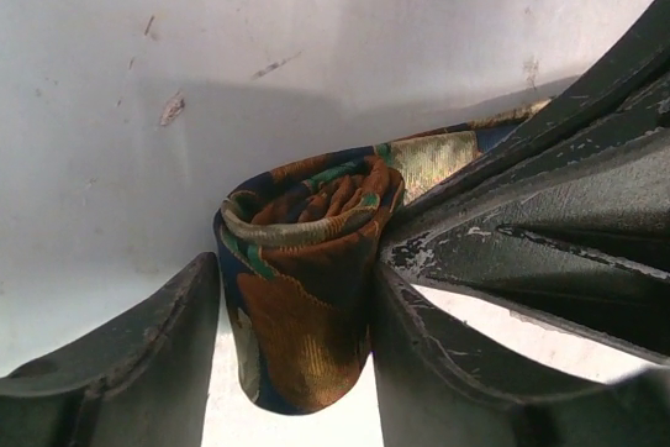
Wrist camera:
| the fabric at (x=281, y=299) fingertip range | 29 mm |
